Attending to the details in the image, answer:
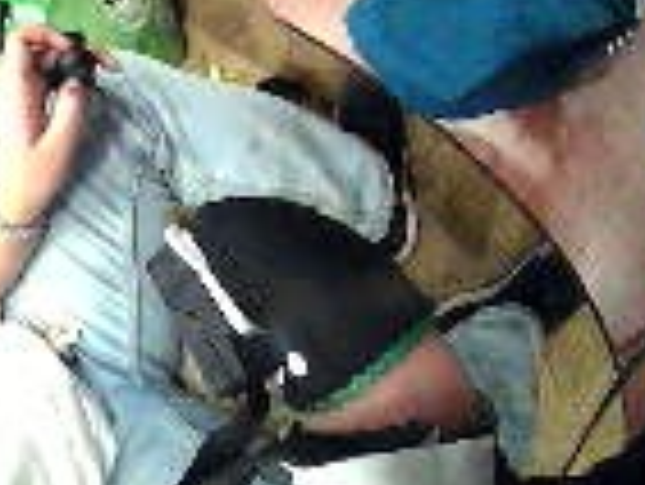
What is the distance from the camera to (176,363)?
0.442 meters

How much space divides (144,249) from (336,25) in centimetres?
27.3

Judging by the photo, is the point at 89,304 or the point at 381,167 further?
the point at 381,167

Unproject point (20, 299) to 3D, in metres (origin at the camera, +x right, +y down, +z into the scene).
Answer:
(-0.337, 0.094, 0.322)

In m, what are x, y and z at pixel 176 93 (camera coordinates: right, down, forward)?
(-0.131, -0.142, 0.301)

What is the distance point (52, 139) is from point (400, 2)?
0.897ft

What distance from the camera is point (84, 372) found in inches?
14.62

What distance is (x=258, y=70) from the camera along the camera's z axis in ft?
2.398

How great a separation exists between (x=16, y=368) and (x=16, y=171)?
9.20 inches

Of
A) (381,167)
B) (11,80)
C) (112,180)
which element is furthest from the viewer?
(381,167)

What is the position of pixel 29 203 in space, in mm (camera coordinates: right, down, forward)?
(-239, -22, 228)

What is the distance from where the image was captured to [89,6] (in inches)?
18.99

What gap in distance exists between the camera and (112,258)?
323 millimetres

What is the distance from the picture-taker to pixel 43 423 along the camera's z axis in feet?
0.891

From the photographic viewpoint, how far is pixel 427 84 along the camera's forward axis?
0.627 feet

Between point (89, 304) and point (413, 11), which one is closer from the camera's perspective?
point (413, 11)

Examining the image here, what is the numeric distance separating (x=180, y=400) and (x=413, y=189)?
0.502 m

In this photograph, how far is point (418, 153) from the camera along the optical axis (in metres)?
0.660

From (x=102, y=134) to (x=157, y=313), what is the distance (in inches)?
8.45

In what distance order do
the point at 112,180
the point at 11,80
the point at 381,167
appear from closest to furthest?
the point at 11,80 < the point at 112,180 < the point at 381,167

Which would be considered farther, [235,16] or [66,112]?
[235,16]

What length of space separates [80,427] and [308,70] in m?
0.705

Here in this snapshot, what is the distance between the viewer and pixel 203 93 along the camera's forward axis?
0.325 m
